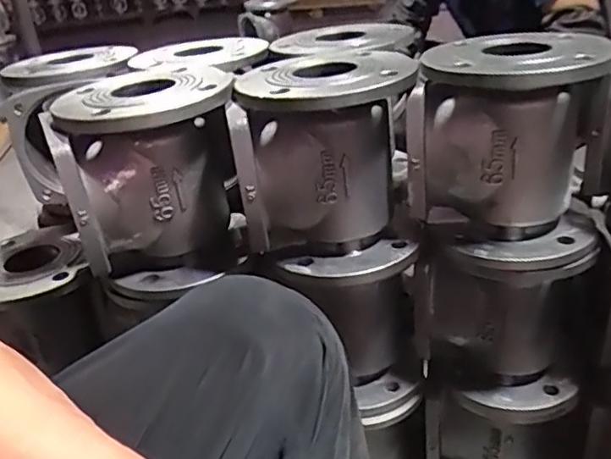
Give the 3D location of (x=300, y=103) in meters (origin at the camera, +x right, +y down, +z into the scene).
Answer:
(-0.004, -0.119, 0.553)

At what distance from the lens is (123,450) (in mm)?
324

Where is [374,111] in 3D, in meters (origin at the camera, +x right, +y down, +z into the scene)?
(0.070, -0.119, 0.588)

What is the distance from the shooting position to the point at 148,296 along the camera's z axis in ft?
2.028

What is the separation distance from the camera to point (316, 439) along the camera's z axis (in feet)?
1.333

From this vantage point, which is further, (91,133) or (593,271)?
(593,271)

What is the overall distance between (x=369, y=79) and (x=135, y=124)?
236 millimetres

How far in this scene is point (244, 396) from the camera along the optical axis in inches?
14.79

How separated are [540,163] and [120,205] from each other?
18.80 inches

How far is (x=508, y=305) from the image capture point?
656 millimetres

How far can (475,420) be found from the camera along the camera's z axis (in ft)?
2.596

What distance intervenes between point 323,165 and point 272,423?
27.7cm

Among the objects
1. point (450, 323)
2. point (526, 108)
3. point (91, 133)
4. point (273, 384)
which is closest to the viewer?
point (273, 384)

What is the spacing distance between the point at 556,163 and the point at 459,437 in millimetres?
397

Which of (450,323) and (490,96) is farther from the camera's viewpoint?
(450,323)

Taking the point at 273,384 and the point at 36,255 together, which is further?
the point at 36,255

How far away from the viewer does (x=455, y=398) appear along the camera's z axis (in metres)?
0.749

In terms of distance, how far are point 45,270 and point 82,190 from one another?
0.698ft

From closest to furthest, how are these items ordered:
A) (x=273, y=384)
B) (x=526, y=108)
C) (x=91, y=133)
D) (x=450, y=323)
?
(x=273, y=384) → (x=91, y=133) → (x=526, y=108) → (x=450, y=323)

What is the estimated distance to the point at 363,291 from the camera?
69.8 cm

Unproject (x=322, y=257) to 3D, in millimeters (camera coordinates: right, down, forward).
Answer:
(19, 30, 645)

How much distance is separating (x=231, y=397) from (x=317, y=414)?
64 millimetres

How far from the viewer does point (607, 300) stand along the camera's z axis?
2.445 ft
